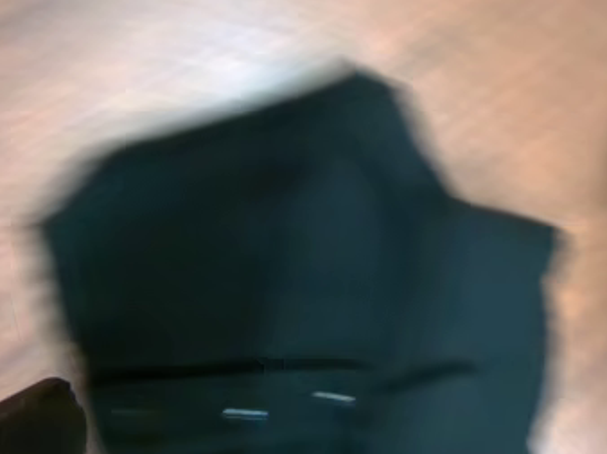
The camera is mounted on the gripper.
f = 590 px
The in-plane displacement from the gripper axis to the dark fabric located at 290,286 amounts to 0.032 meters left and 0.085 meters down.
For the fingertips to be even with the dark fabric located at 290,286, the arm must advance 0.162 meters.
